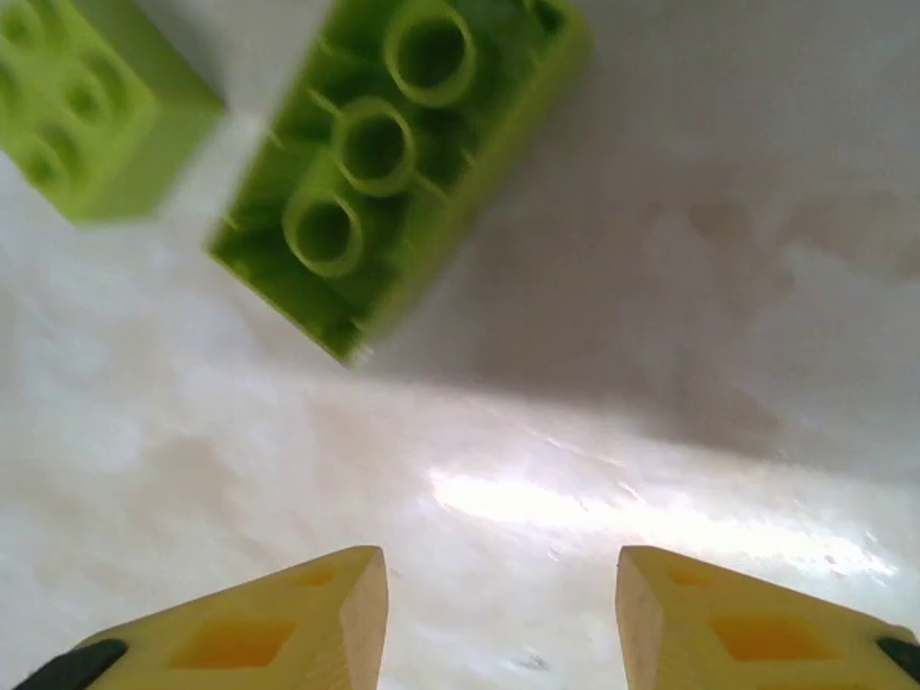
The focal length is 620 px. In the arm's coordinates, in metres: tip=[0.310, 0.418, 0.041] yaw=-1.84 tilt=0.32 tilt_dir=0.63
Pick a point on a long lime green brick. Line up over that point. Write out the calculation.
Long lime green brick: pixel (397, 144)
Where the gripper would land: (541, 479)
Gap right in the picture: about -0.023 m
Gap up in the picture: about 0.064 m
Picture right, in the arm's axes = (cos(yaw), sin(yaw)) = (cos(-1.84), sin(-1.84)) = (-0.266, -0.964)
Picture up, in the arm's axes = (-sin(yaw), cos(yaw)) = (0.964, -0.266)
Move = gap right * picture right + gap up * picture up = -0.023 * (-0.266, -0.964) + 0.064 * (0.964, -0.266) = (0.068, 0.005) m
New position = tip + move = (0.310, 0.418) + (0.068, 0.005) = (0.378, 0.423) m
Distance to move = sqrt(0.068^2 + 0.005^2) = 0.068 m
Lined up before the move (within 0.02 m)? 0.068 >= 0.02, so no
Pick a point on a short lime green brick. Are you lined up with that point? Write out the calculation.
Short lime green brick: pixel (86, 98)
Where the gripper would land: (541, 479)
Gap right in the picture: about -0.078 m
Gap up in the picture: about 0.072 m
Picture right, in the arm's axes = (cos(yaw), sin(yaw)) = (cos(-1.84), sin(-1.84)) = (-0.266, -0.964)
Picture up, in the arm's axes = (-sin(yaw), cos(yaw)) = (0.964, -0.266)
Move = gap right * picture right + gap up * picture up = -0.078 * (-0.266, -0.964) + 0.072 * (0.964, -0.266) = (0.090, 0.056) m
New position = tip + move = (0.310, 0.418) + (0.090, 0.056) = (0.400, 0.474) m
Distance to move = sqrt(0.090^2 + 0.056^2) = 0.106 m
Lined up (within 0.02 m)? 0.106 >= 0.02, so no
